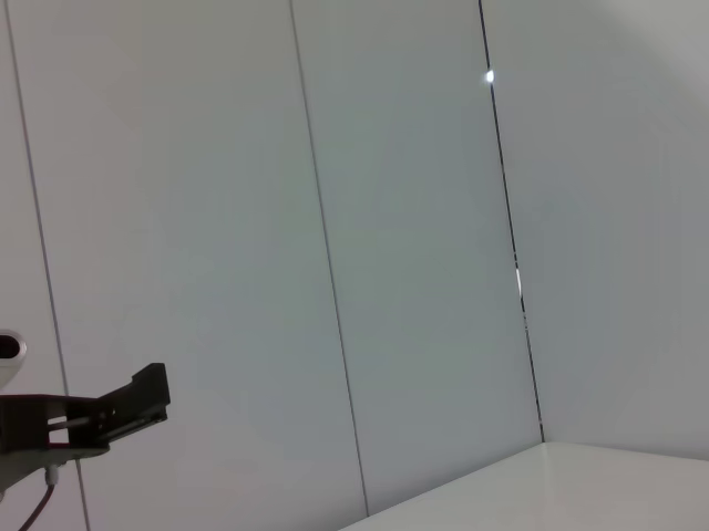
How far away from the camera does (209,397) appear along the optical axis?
0.927 m

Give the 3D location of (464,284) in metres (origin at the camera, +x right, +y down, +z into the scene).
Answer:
(0.180, 0.030, 1.165)

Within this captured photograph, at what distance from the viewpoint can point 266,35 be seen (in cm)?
99.7

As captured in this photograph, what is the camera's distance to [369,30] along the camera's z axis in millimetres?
1094

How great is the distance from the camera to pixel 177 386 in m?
0.905

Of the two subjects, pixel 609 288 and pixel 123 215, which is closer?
pixel 123 215

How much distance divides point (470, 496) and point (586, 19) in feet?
2.495

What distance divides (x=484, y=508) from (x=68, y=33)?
2.789 feet

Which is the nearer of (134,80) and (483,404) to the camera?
(134,80)

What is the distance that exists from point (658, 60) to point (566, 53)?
6.19 inches

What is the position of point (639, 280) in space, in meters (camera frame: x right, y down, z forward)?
(0.432, 0.020, 1.049)

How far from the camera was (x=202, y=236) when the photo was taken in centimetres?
93.1

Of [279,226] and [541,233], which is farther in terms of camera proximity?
[541,233]

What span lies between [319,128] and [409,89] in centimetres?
19.2

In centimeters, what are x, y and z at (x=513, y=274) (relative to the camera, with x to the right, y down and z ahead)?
(27.7, 1.3, 122.0)

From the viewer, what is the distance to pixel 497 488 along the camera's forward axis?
1.045 meters

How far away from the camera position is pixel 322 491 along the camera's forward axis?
1011 millimetres

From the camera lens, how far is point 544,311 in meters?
1.197

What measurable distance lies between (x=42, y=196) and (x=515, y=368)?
0.819m

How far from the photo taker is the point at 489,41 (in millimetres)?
1211

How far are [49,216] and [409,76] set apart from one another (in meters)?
0.607
